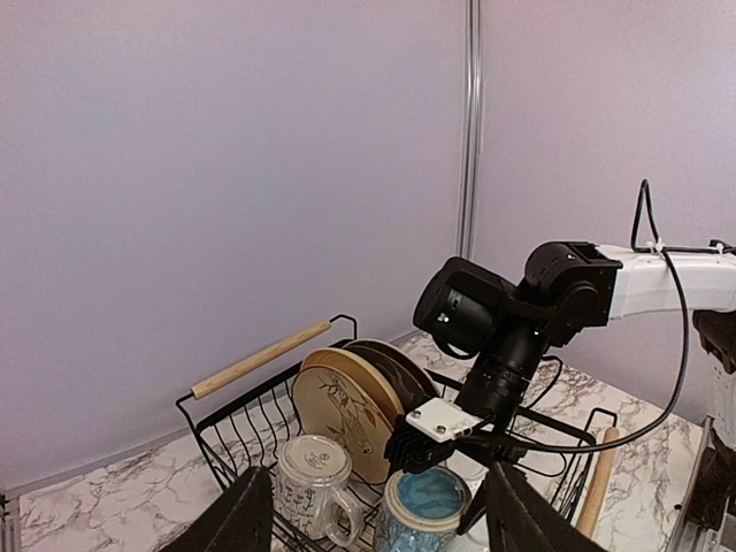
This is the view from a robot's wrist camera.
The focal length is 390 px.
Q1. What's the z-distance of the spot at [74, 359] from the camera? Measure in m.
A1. 0.472

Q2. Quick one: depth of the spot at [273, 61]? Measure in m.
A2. 0.547

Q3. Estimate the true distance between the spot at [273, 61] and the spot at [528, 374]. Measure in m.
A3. 0.581

